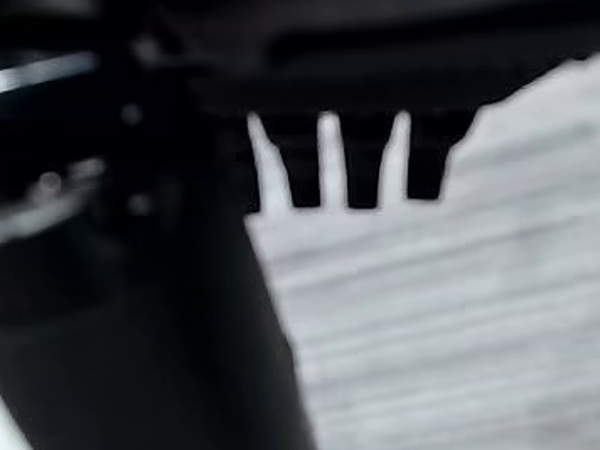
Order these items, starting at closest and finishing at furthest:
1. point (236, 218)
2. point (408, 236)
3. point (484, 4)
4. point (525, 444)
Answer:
point (484, 4) < point (236, 218) < point (525, 444) < point (408, 236)

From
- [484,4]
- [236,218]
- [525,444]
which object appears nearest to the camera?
[484,4]

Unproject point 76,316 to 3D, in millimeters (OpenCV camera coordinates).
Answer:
(-29, 12, 70)

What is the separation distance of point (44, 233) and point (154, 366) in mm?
25

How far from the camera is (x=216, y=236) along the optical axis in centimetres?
7.7

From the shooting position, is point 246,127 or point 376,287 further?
point 376,287

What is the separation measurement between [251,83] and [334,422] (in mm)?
613

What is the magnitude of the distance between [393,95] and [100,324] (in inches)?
1.99

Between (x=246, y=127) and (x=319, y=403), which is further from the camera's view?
(x=319, y=403)

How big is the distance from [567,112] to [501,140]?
0.097 metres

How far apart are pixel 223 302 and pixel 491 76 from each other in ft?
0.168

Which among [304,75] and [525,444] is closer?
[304,75]

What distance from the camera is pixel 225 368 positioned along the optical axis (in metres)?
0.083

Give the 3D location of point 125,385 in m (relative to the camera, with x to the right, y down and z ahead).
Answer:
(-0.025, 0.023, 0.077)

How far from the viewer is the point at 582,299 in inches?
22.59

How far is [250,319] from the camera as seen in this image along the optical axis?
86 millimetres

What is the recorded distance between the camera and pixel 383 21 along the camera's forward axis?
0.057 meters

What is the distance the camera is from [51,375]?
2.96 inches

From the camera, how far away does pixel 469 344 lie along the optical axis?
60.0cm

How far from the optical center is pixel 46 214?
0.064 meters

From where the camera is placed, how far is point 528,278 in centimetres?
60.5

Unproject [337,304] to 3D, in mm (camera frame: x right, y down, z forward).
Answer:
(52, 105, 678)

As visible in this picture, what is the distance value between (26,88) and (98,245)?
2.0 cm
